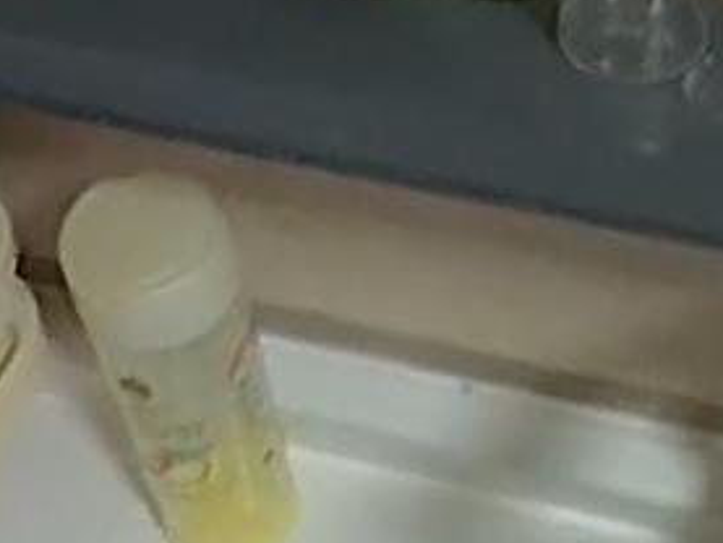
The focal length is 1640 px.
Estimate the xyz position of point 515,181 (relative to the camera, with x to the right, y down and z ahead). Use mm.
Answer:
(43, -25, 452)

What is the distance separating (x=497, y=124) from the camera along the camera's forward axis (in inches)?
17.67

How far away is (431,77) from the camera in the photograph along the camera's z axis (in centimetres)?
44.7

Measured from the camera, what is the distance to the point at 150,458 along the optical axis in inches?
25.93

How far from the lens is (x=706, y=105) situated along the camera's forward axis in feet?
1.36

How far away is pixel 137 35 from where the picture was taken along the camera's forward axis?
0.46m

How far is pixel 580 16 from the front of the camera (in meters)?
0.43

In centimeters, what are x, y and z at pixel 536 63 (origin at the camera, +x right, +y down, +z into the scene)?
(4.8, -5.7, 44.5)

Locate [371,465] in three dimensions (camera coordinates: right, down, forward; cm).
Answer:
(0.5, 8.5, 72.1)

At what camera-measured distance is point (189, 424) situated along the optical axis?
0.62m

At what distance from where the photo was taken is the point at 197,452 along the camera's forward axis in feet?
2.10

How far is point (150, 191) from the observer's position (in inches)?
22.45
